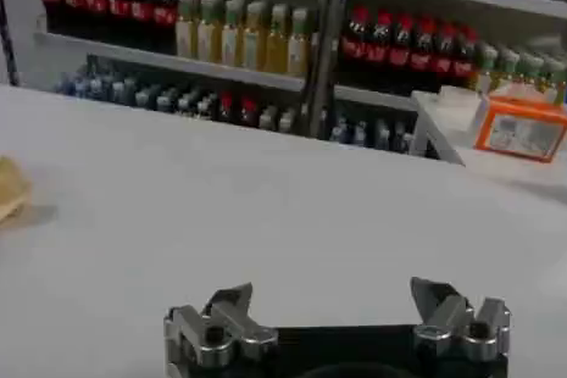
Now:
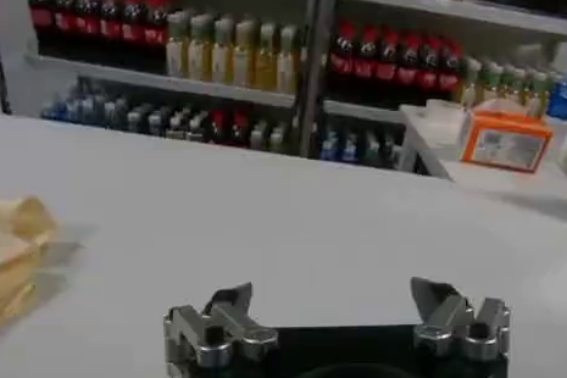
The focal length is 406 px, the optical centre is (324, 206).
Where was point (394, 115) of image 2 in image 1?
[406, 101]
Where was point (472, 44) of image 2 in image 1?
[488, 31]
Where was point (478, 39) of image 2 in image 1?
[495, 26]
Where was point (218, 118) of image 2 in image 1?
[227, 101]
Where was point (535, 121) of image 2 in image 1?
[554, 108]
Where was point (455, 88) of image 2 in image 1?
[470, 75]
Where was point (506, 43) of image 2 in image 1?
[523, 30]
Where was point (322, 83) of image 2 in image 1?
[333, 68]
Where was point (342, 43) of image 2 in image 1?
[354, 27]
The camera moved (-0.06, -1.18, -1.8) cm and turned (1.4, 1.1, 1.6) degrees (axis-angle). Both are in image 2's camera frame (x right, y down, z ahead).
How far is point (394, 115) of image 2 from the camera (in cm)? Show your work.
Same point in image 1: (406, 101)
Lens distortion: small
With the camera's turn undone = (406, 101) rotated by (-1.4, -1.1, -1.6) degrees = (395, 110)
Disparity in y = 110 - 115 = -5 px, too small to triangulate
Depth ≈ 133.7 cm
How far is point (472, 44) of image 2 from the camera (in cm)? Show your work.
Same point in image 1: (488, 31)
Lens distortion: small
With the camera's turn undone = (488, 31) rotated by (-1.4, -1.1, -1.6) degrees = (473, 40)
Disparity in y = 40 - 44 = -4 px, too small to triangulate
Depth ≈ 155.5 cm
